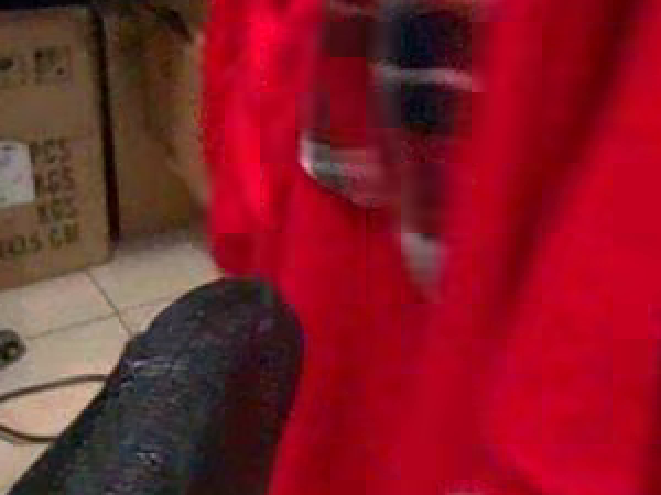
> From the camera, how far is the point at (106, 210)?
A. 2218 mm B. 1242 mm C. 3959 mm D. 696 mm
B
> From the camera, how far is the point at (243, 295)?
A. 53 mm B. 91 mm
B
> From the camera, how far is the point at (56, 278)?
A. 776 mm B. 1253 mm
B
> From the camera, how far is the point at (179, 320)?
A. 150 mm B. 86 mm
B
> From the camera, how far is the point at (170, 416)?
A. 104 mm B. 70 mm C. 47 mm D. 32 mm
B
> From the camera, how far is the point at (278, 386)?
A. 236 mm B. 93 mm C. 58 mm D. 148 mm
B
